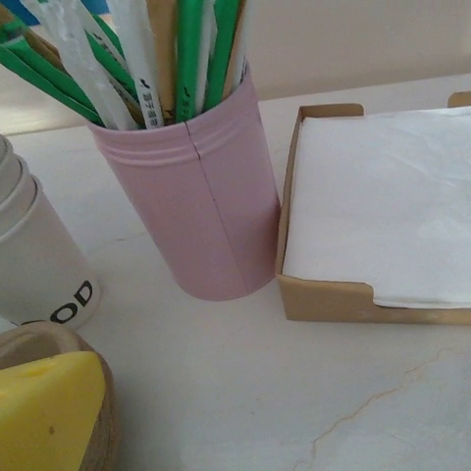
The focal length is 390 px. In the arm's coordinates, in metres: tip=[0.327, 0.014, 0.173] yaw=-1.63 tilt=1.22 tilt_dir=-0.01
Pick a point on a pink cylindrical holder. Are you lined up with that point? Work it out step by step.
Pink cylindrical holder: at (202, 196)
Spot straight below the gripper: below the picture
Error right in the picture: about -0.060 m
Error up in the picture: about 0.133 m
Picture right, in the arm's axes = (cos(yaw), sin(yaw)) = (cos(-1.63), sin(-1.63)) = (-0.059, -0.998)
Picture up, in the arm's axes = (-sin(yaw), cos(yaw)) = (0.998, -0.059)
Move = error right * picture right + error up * picture up = -0.060 * (-0.059, -0.998) + 0.133 * (0.998, -0.059) = (0.136, 0.052) m
New position = tip + move = (0.327, 0.014) + (0.136, 0.052) = (0.463, 0.066) m
Distance to move = sqrt(0.136^2 + 0.052^2) = 0.146 m
Lined up (within 0.02 m)? 0.146 >= 0.02, so no
